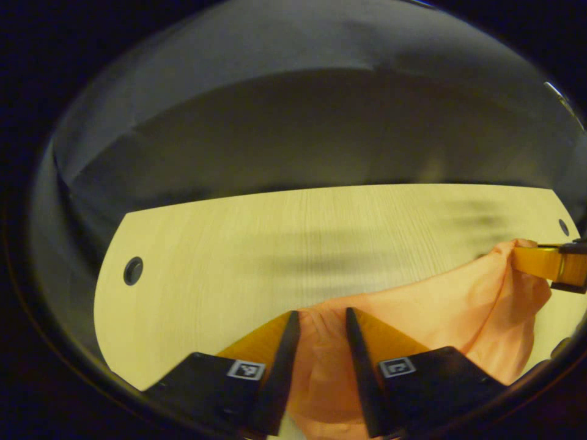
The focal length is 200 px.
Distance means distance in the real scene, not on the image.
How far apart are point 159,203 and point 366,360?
42.6 centimetres

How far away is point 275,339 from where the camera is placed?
10.2 centimetres

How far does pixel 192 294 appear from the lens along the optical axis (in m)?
0.20

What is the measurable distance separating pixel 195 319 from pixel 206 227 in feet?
0.50

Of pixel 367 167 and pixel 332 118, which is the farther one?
pixel 367 167

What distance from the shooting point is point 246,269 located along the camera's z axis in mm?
218

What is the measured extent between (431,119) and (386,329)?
26.4 cm

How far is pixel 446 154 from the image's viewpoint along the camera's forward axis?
20.3 cm

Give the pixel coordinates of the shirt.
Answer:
(419, 318)

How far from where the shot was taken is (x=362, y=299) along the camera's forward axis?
0.534 feet

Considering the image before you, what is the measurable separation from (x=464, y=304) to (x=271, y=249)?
0.771 feet

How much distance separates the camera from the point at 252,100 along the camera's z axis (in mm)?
182

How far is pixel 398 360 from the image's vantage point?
2.30 inches

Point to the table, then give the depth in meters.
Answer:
(224, 263), 0.230 meters

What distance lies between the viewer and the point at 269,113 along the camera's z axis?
196mm

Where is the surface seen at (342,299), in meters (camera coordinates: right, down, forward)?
(0.045, 0.086, 0.168)

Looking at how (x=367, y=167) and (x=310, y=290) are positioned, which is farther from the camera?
(x=367, y=167)

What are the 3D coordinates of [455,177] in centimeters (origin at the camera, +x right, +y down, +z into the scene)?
(26.2, -8.4, 23.4)

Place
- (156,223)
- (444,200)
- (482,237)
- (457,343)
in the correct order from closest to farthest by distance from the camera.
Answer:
(457,343), (482,237), (444,200), (156,223)
